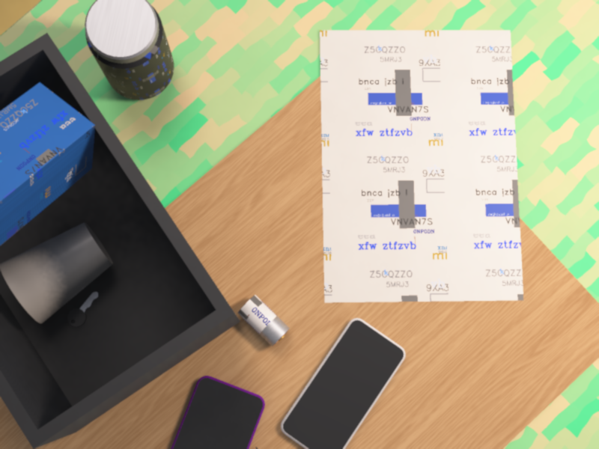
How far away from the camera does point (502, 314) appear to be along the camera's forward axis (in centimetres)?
95.6

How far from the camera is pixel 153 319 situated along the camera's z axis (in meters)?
0.94

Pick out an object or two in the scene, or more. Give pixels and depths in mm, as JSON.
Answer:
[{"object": "battery", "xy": [263, 320], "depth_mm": 920}]

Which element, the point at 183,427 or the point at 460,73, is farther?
the point at 460,73

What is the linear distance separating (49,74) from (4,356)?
0.870 feet

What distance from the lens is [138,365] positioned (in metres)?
0.77

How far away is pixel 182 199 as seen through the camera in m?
0.96

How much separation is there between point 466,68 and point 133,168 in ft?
1.32

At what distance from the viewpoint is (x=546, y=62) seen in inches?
39.36

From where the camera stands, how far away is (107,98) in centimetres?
97.7

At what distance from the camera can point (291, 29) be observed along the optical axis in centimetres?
99.5

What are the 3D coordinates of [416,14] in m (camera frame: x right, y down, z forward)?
(0.129, -0.231, 1.003)

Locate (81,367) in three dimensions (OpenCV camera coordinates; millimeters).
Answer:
(-222, 147, 930)

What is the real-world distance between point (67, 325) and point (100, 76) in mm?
268

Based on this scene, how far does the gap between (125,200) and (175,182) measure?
0.184ft

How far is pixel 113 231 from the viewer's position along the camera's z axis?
951 mm

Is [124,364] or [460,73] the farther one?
[460,73]
